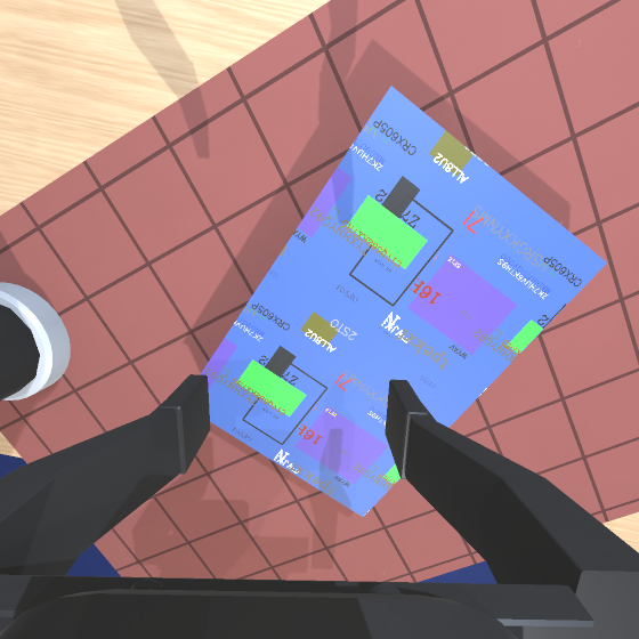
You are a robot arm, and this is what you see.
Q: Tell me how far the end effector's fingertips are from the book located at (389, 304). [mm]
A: 99
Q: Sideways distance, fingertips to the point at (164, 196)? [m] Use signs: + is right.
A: -0.10
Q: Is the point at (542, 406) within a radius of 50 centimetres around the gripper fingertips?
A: Yes.
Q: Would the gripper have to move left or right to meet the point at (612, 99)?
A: right
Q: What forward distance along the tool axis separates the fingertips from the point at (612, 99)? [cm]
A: 10
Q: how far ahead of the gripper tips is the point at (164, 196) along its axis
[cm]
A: 12
